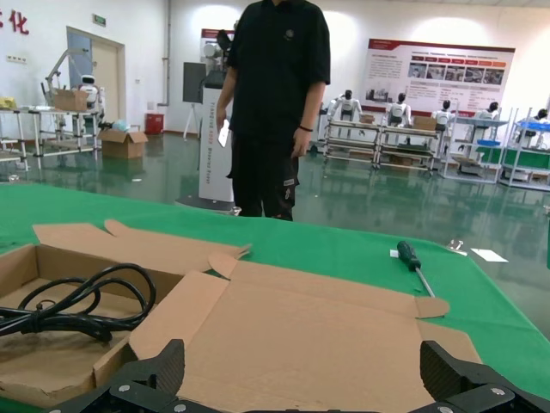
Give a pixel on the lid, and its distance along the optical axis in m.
301,327, 0.36 m
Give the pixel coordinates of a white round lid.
I can't see the white round lid here.
